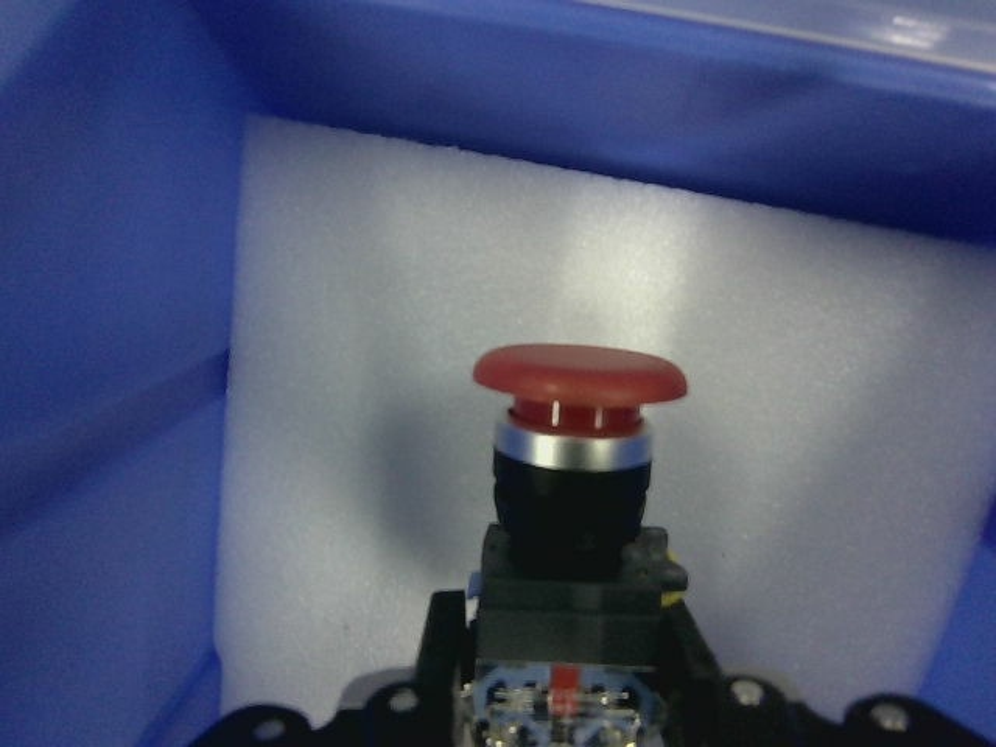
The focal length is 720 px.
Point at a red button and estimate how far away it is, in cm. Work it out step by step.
Location: (579, 389)
Edge pixels: (479, 382), (679, 397)
Size in pixels = √((679 − 479)² + (397 − 382)²) = 201 px
Physical size ≈ 3.7 cm
Distance = focal length × physical size ÷ size in pixels = 720 × 3.7 ÷ 201 = 13.3 cm
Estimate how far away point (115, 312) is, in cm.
12.3
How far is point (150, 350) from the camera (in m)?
0.136
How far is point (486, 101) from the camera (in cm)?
13.7
